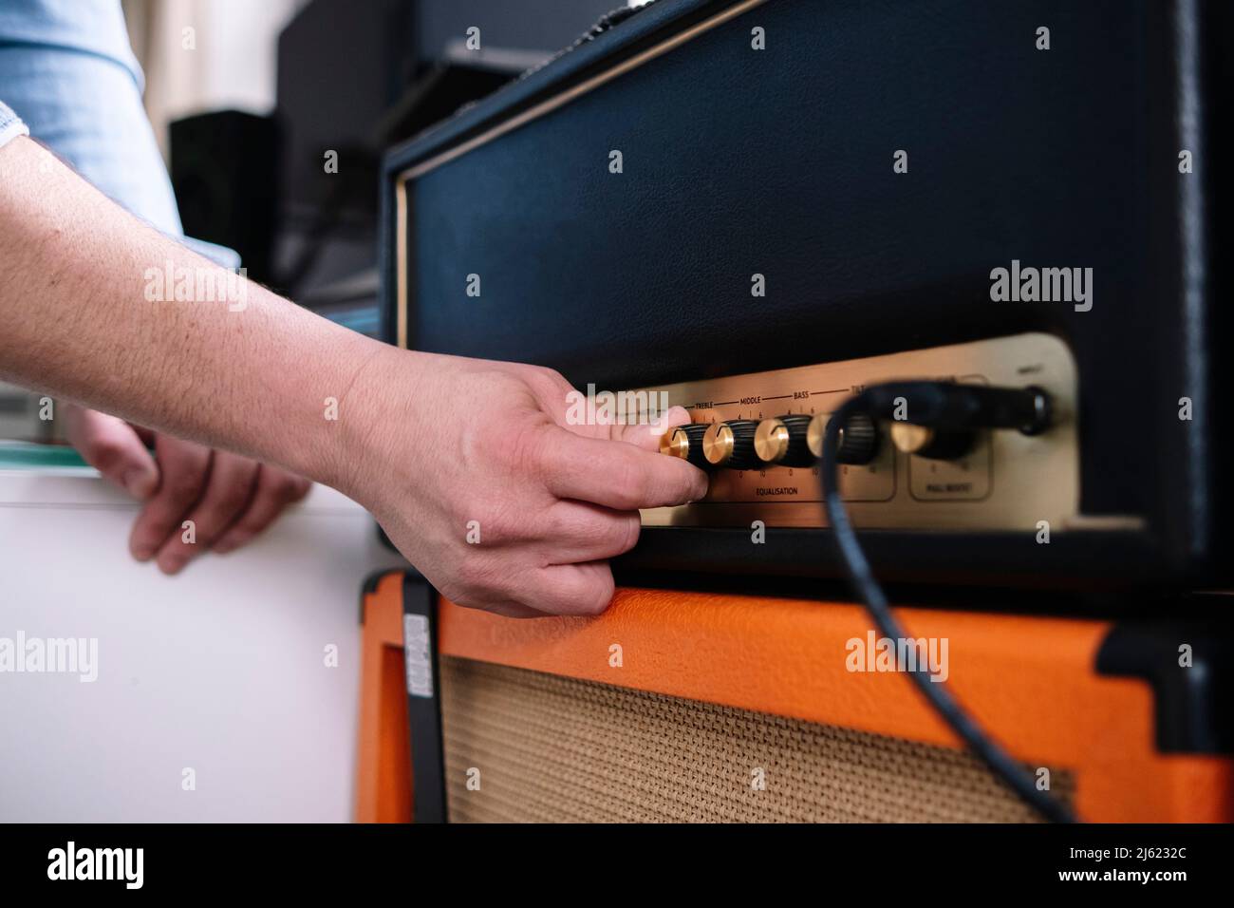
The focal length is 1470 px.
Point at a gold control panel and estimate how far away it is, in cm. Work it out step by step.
Pixel: (885, 448)
Edges: (663, 448), (1074, 438)
Span in the image = √((1074 - 663)² + (448 - 438)²) = 411 px
Real span ≈ 14.8 cm
Depth = focal length · real span / span in the image = 1470 · 14.8 / 411 = 52.9 cm
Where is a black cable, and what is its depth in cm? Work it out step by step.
Pixel: (858, 567)
Edges: (909, 382), (1043, 816)
Span in the image = √((1043 - 909)² + (816 - 382)²) = 454 px
Real span ≈ 14.7 cm
Depth = focal length · real span / span in the image = 1470 · 14.7 / 454 = 47.6 cm
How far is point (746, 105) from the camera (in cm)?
57.3
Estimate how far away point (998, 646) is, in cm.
47.1
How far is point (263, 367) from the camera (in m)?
0.591
